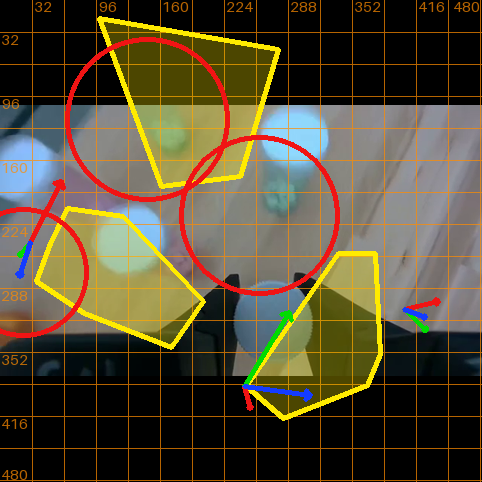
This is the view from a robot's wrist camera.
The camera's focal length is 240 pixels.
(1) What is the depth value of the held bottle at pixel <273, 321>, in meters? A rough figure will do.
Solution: 0.08 m
